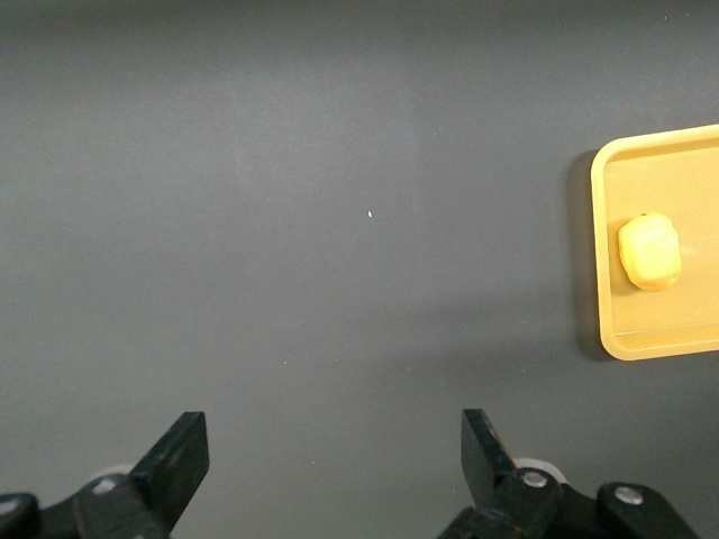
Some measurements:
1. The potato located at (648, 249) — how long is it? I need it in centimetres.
Best guess, 9.0cm.
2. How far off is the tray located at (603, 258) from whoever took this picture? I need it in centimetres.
It's roughly 50.6cm from the lens.
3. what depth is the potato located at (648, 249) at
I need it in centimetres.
It's about 48.1cm away.
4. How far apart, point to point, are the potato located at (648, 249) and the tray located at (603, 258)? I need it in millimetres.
Roughly 45mm.
